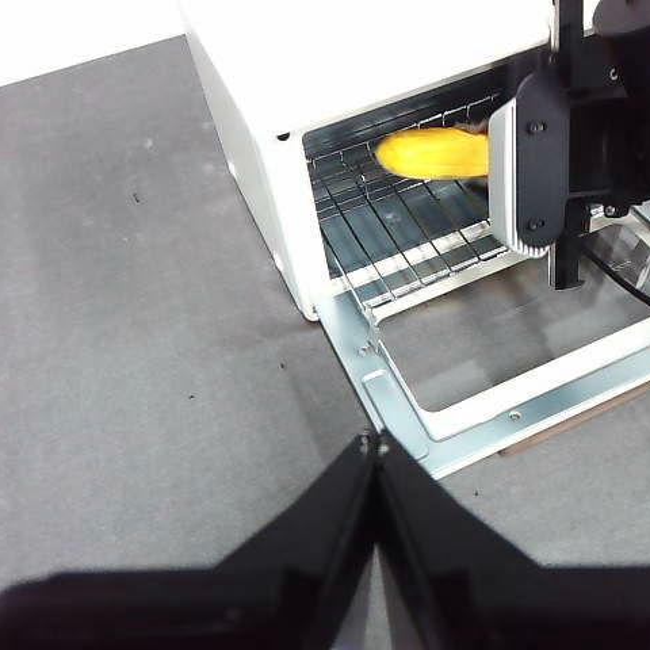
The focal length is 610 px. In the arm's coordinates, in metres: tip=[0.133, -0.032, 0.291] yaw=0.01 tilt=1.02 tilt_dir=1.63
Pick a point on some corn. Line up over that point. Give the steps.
Corn: pixel (432, 153)
Spot straight below the gripper: below the picture
Offset right in the picture ≈ 0.027 m
Offset up in the picture ≈ 0.288 m
Picture right, in the arm's axes = (cos(yaw), sin(yaw)) = (cos(0.01), sin(0.01)) = (1.000, 0.010)
Picture up, in the arm's axes = (-sin(yaw), cos(yaw)) = (-0.010, 1.000)
Move = offset right * picture right + offset up * picture up = 0.027 * (1.000, 0.010) + 0.288 * (-0.010, 1.000) = (0.024, 0.288) m
Goal = tip + move = (0.133, -0.032) + (0.024, 0.288) = (0.157, 0.256) m
Length of the move = sqrt(0.024^2 + 0.288^2) = 0.289 m
Lined up already (within 0.02 m)? 0.289 >= 0.02, so no
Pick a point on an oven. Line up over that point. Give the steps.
Oven: pixel (336, 56)
Spot straight below the gripper: below the picture
Offset right in the picture ≈ -0.029 m
Offset up in the picture ≈ 0.293 m
Picture right, in the arm's axes = (cos(yaw), sin(yaw)) = (cos(0.01), sin(0.01)) = (1.000, 0.010)
Picture up, in the arm's axes = (-sin(yaw), cos(yaw)) = (-0.010, 1.000)
Move = offset right * picture right + offset up * picture up = -0.029 * (1.000, 0.010) + 0.293 * (-0.010, 1.000) = (-0.032, 0.293) m
Goal = tip + move = (0.133, -0.032) + (-0.032, 0.293) = (0.101, 0.261) m
Length of the move = sqrt((-0.032)^2 + 0.293^2) = 0.295 m
Lined up already (within 0.02 m)? 0.295 >= 0.02, so no
